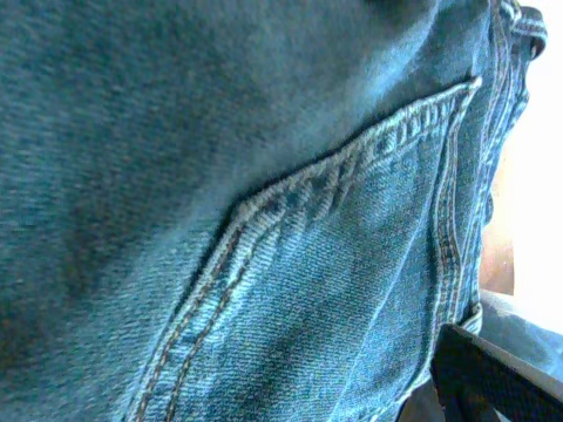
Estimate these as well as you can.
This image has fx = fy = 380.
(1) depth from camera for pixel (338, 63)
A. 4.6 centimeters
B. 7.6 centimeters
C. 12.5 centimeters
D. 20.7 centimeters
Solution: B. 7.6 centimeters
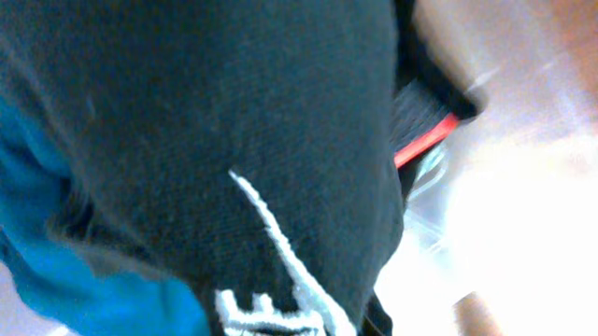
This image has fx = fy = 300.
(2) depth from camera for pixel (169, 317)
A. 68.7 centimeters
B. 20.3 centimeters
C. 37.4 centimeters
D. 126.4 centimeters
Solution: B. 20.3 centimeters
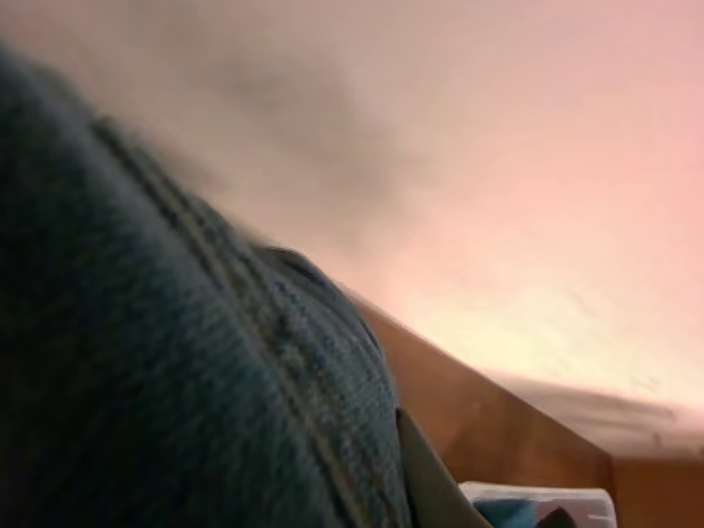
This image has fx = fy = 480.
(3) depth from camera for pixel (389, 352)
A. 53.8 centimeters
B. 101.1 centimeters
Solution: A. 53.8 centimeters
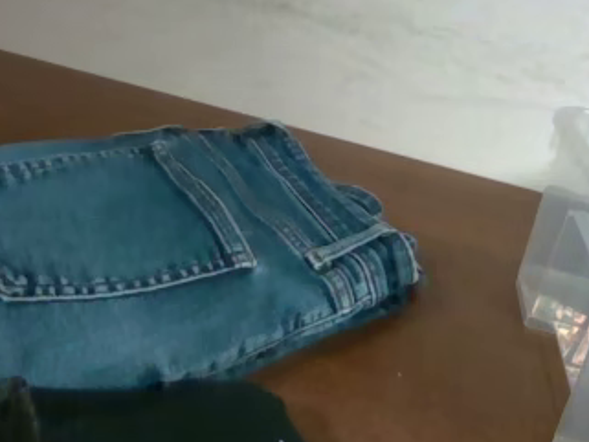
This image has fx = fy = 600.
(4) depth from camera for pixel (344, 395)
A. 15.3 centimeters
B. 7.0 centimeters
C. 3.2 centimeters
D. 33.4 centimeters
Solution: D. 33.4 centimeters
